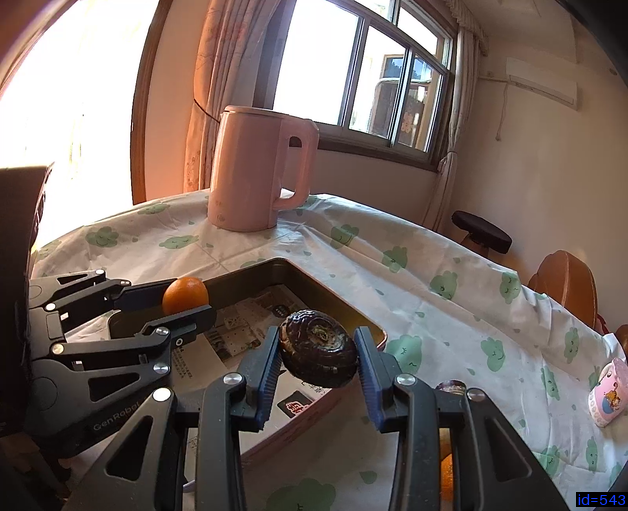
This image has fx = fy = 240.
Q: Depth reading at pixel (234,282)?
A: approximately 23.7 centimeters
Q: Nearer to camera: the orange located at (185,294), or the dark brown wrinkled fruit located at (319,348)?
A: the dark brown wrinkled fruit
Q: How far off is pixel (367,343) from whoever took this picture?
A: approximately 10.1 centimeters
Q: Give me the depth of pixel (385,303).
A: approximately 29.4 centimeters
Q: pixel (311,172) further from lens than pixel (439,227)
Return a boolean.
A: false
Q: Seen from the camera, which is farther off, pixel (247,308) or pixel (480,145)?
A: pixel (480,145)
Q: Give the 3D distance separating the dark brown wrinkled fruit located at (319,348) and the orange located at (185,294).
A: approximately 9.8 centimeters
